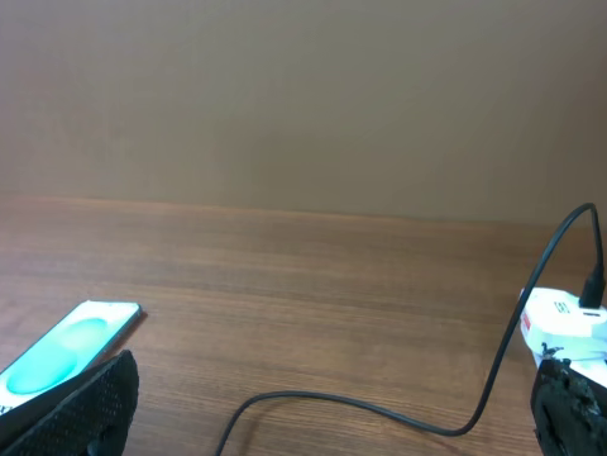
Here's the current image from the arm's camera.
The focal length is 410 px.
[INFO] point x=165, y=203 depth (from camera) (inches): 28.1
[INFO] depth of point x=296, y=342 (inches): 15.0
[INFO] range to point x=515, y=75 (inches): 20.1
[INFO] closer: point x=156, y=37 or point x=215, y=367: point x=215, y=367
[INFO] point x=224, y=94 or point x=119, y=336 in front: point x=119, y=336
[INFO] point x=119, y=336 → point x=296, y=342 length (inches): 6.5
